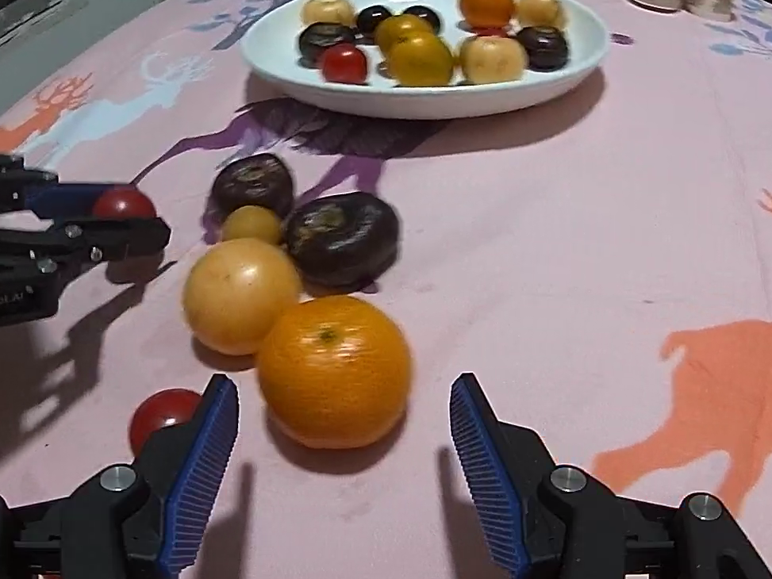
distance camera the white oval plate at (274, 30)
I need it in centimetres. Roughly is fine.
Approximately 35 cm
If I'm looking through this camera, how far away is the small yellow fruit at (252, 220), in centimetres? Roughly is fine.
Approximately 20 cm
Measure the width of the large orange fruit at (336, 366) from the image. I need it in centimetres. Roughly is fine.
Approximately 4 cm
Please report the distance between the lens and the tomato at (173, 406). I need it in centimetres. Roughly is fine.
Approximately 14 cm
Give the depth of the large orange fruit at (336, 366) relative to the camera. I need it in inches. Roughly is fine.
Approximately 5 in
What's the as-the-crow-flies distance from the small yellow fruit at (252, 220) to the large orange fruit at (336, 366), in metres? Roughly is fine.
Approximately 0.09 m
